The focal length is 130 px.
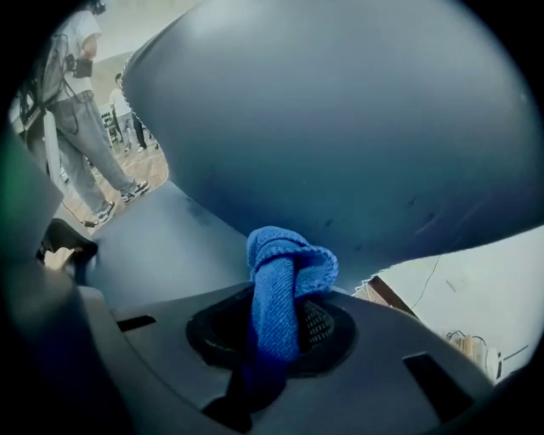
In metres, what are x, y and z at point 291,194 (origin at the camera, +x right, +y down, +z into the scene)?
(0.013, -0.017, 0.093)

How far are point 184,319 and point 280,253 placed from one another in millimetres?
68

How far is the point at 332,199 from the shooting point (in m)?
0.08

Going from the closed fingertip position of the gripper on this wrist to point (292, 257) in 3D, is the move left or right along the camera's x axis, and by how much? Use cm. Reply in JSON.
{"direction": "right", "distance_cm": 2.0}

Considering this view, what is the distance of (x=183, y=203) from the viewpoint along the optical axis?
18.6 cm

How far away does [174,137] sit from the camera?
133 mm

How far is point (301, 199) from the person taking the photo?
9.1cm

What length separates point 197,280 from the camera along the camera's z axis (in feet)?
0.38

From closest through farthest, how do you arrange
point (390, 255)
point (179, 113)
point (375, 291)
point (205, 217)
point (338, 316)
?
point (338, 316), point (390, 255), point (179, 113), point (205, 217), point (375, 291)

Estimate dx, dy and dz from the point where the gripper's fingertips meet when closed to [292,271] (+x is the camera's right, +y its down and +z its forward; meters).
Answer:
(0.020, -0.015, -0.021)

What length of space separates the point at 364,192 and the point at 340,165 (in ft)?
0.07

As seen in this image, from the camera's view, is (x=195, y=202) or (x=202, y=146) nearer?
(x=202, y=146)

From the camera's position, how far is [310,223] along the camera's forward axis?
9.8 cm

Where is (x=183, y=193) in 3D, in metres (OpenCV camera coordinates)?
(-0.166, -0.044, 0.203)

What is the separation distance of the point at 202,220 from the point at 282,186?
13.5cm

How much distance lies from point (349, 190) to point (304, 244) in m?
0.05

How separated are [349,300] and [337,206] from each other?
0.06m

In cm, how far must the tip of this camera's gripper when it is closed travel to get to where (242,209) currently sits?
7.3

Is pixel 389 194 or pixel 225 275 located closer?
pixel 389 194

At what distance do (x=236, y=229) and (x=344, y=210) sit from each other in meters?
0.13

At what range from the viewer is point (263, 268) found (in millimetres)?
87

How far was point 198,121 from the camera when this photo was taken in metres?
0.10

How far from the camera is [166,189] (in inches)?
8.02

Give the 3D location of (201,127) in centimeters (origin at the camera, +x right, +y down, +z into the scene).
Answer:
(-7.2, -8.9, 10.2)

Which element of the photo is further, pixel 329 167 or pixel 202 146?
pixel 202 146

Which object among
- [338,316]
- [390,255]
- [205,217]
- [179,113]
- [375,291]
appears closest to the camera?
[338,316]

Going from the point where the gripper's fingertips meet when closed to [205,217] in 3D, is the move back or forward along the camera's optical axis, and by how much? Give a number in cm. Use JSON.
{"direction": "forward", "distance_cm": 6.6}
